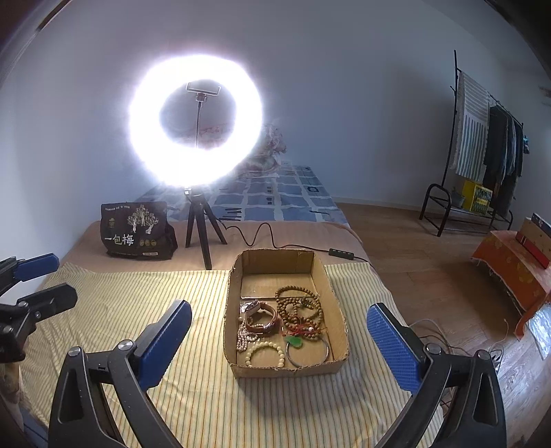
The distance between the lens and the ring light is 0.389 m.
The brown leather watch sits 0.360 m from the camera.
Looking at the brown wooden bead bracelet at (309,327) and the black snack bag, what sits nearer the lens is the brown wooden bead bracelet.
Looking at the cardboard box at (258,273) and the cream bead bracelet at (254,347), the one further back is the cardboard box.
